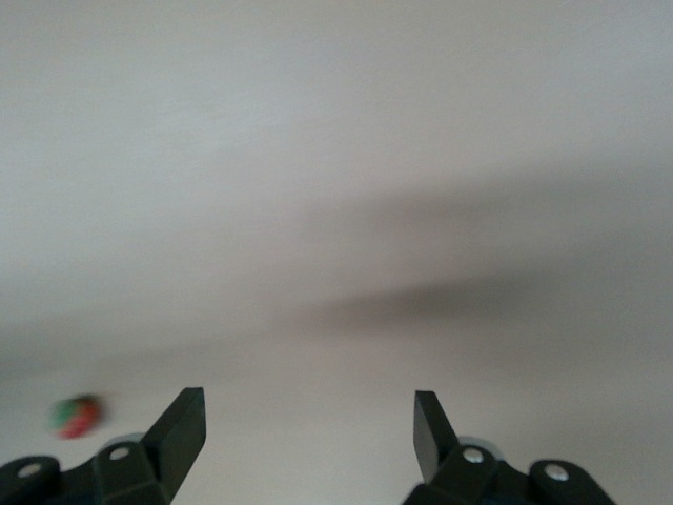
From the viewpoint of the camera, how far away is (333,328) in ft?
1.075

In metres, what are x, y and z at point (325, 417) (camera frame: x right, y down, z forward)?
(-0.012, 0.139, 0.347)

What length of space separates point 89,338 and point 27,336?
5.6 centimetres

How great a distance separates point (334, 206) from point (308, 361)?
0.130 m

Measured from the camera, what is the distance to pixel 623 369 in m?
0.319

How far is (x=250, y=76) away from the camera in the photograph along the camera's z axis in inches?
11.31

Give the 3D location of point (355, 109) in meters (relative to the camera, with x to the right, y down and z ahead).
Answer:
(0.012, -0.102, 0.288)

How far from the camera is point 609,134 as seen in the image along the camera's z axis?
0.919 feet

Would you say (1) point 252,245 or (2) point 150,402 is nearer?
(1) point 252,245

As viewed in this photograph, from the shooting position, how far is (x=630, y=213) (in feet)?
0.956

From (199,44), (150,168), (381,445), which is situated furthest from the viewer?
(381,445)

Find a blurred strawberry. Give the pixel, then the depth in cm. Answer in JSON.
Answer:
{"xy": [77, 417], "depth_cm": 35.1}

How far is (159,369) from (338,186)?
219mm

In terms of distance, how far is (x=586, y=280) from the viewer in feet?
1.000

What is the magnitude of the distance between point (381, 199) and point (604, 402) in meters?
0.245

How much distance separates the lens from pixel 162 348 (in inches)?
13.49

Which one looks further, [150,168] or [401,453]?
[401,453]

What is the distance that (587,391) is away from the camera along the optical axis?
1.068 feet
